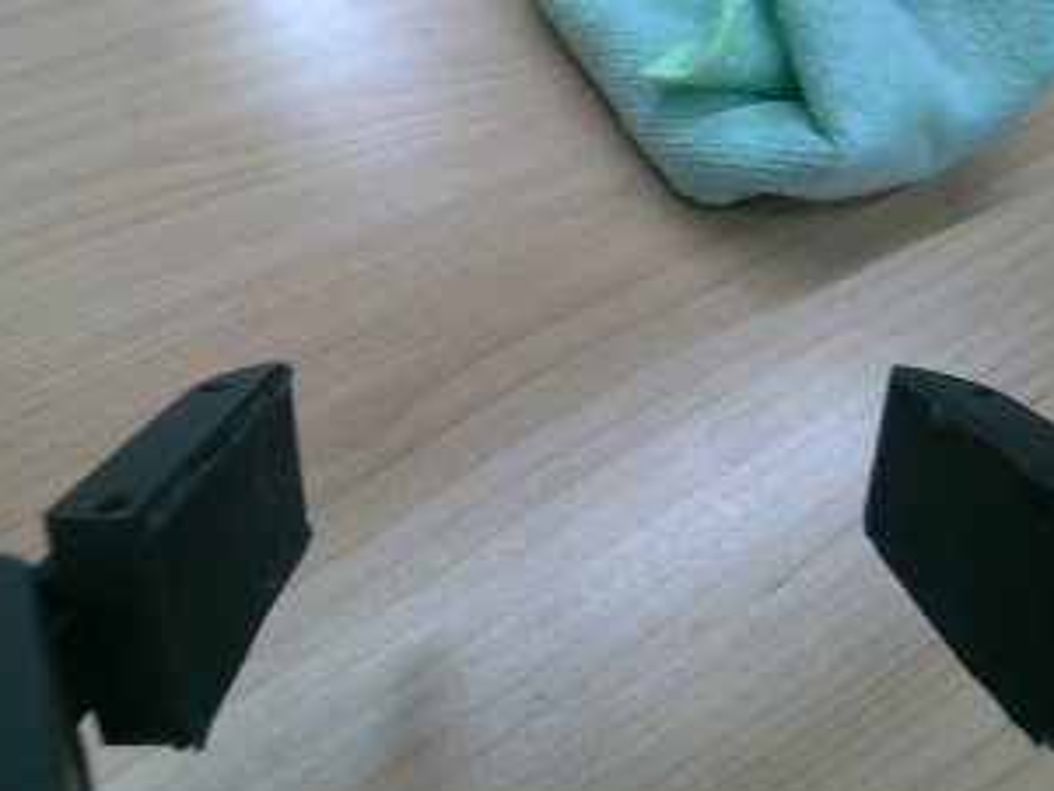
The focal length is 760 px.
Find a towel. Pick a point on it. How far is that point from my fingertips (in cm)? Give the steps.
Where the fingertips would meet: at (607, 433), depth ≈ 11.2 cm
Towel: at (782, 96), depth ≈ 18.4 cm
Forward = object depth − fingertip depth = 18.4 − 11.2 = 7.2 cm
Right of the fingertips ≈ 4.9 cm
Down from the fingertips ≈ -8.1 cm
Distance = √(forward² + right² + down²) = √(7.2² + 4.9² + (-8.1)²) = 11.9 cm
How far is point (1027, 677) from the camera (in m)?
0.08
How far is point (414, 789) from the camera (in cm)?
12.8
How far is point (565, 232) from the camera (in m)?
0.19
